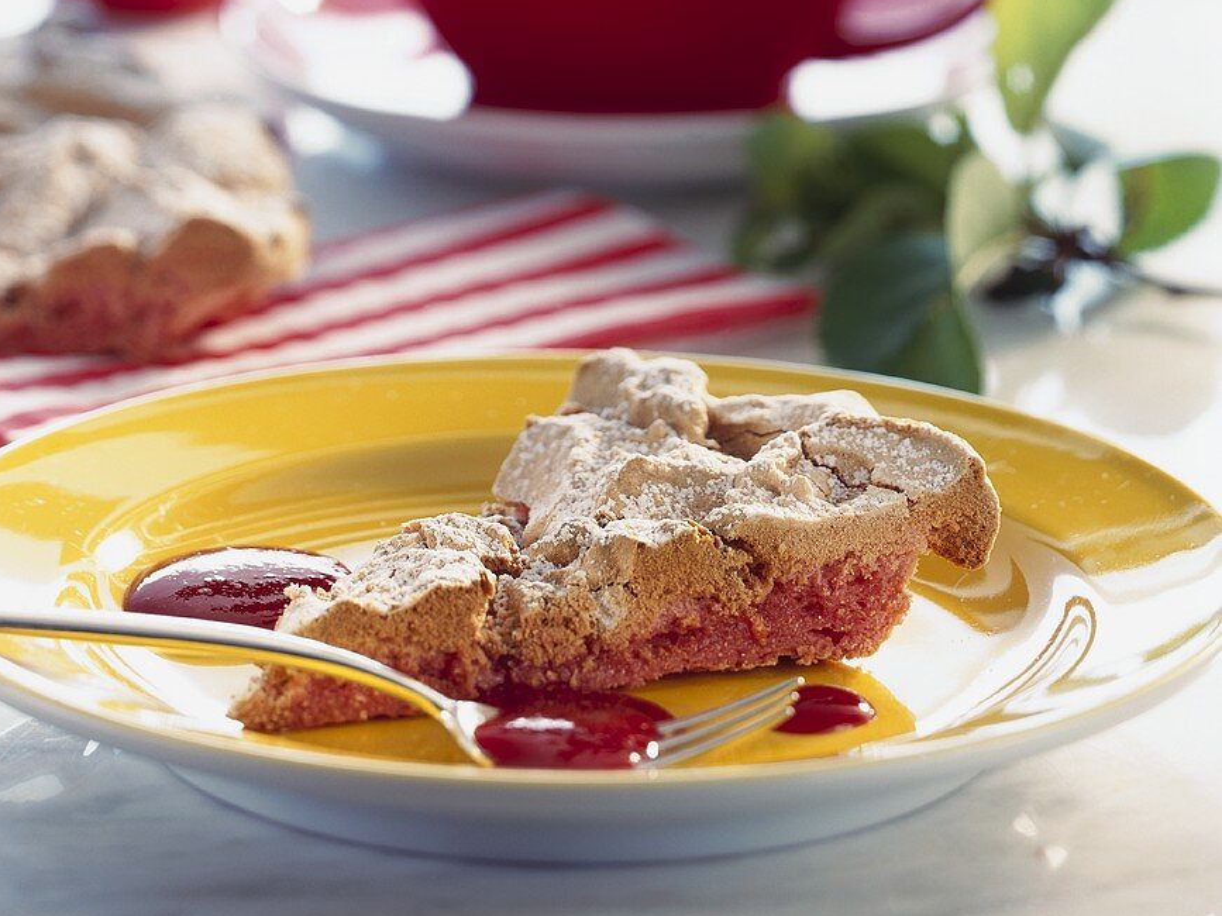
- Check which of the broken piece of cake at column 653, row 548 and the red and white striped napkin at column 386, row 310 is farther from the camera.
- The red and white striped napkin.
- What does the broken piece of cake at column 653, row 548 measure lengthwise (mm)?
- Around 117 millimeters.
- How far off is the silver fork at column 285, row 654 from whoever took this picture (mm)?
- Around 479 millimeters.
- Estimate the actual length of the white saucer at column 437, row 124. Use mm.
- Around 163 millimeters.
- Straight-line distance, the silver fork at column 285, row 654 to the broken piece of cake at column 653, row 548 (mm)?
- Around 59 millimeters.
